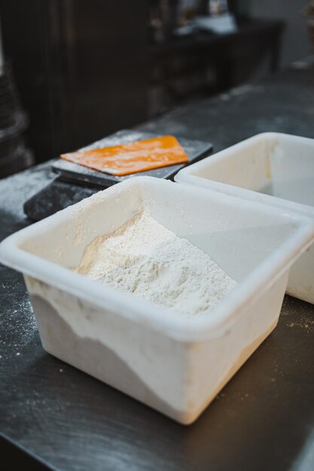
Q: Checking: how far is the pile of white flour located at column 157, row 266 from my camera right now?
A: Measured from the camera, the pile of white flour located at column 157, row 266 is 105.8 cm away.
